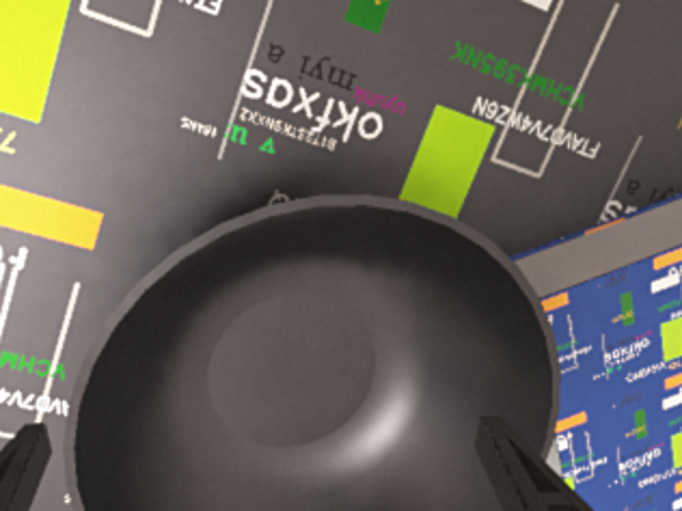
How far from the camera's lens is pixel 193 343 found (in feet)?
0.699

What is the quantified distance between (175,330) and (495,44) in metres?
0.150

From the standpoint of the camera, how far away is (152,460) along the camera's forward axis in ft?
0.679

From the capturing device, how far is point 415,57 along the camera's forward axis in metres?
0.212

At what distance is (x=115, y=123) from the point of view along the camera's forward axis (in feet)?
0.612

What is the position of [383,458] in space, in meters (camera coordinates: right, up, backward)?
(0.015, -0.080, -0.247)

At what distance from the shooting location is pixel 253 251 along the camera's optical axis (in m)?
0.197

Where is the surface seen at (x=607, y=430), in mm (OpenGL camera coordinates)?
(96, -65, -243)

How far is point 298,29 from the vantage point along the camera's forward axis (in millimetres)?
196

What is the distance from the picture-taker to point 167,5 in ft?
0.594

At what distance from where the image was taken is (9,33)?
16.9cm
